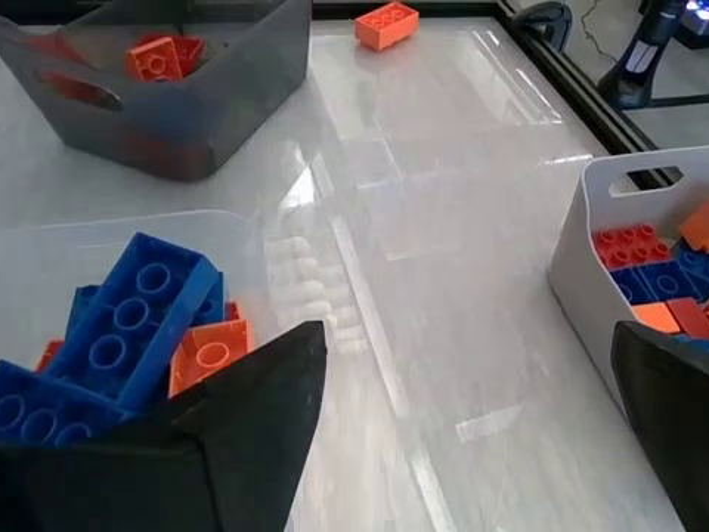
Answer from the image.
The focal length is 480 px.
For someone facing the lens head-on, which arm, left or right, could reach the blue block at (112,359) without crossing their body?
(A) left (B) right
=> (B)
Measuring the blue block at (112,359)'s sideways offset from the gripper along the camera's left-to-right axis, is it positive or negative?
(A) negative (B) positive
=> (A)
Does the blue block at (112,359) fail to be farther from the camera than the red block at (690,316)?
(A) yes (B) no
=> (A)
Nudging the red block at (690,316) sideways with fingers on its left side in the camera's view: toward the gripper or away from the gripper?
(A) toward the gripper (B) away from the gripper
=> (B)
